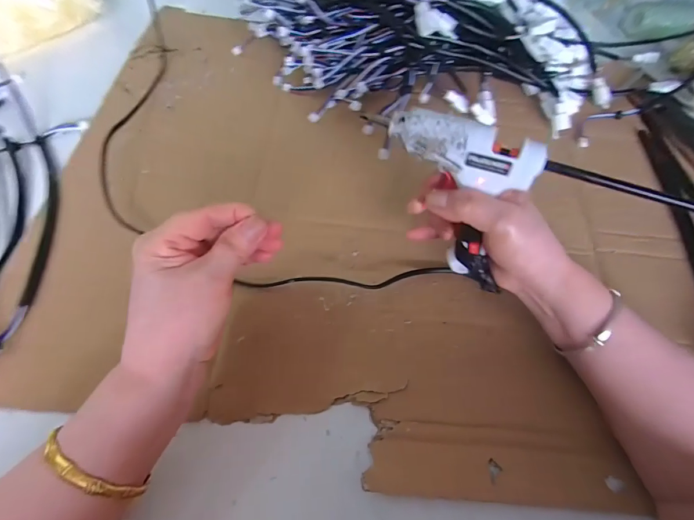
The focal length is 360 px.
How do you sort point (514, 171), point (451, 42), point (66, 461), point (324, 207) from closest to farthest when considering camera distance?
1. point (66, 461)
2. point (514, 171)
3. point (324, 207)
4. point (451, 42)

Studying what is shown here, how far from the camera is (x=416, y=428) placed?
0.890 ft

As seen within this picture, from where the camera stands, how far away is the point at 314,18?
0.443 meters

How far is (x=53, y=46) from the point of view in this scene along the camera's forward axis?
0.460 metres

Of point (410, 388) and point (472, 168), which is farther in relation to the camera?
point (410, 388)

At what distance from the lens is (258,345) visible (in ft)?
0.956

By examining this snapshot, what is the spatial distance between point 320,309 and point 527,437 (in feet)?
0.624

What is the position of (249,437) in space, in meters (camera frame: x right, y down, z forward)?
(-0.073, 0.133, 0.267)

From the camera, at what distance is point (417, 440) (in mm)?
269

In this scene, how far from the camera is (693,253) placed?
36.0 cm

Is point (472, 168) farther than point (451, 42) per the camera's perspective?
No

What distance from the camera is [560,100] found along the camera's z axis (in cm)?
42.2

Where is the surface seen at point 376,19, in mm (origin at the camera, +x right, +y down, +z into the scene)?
(36, -292, 432)

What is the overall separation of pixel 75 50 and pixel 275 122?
291 millimetres

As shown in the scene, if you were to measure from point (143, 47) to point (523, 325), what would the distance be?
545mm

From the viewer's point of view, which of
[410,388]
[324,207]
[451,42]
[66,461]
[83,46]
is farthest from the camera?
[83,46]

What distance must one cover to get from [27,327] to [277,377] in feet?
0.662

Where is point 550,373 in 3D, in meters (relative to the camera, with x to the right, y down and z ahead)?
(0.163, 0.091, 0.282)

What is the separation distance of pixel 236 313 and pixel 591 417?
0.293 m

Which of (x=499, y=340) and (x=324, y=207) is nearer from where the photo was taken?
(x=499, y=340)

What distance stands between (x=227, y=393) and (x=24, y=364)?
16.1cm

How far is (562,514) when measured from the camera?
24.8 centimetres

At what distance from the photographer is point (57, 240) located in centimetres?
31.9
